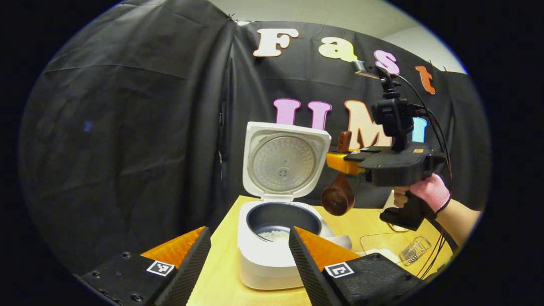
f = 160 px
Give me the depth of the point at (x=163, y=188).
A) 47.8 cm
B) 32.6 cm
A
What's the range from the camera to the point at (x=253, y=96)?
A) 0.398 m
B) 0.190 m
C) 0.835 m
C
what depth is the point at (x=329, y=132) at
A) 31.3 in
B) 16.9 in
A
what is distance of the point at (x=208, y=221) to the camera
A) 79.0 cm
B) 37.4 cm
A
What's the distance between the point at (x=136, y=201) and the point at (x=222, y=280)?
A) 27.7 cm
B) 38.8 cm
B
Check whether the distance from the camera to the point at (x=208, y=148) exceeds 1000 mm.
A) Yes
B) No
B
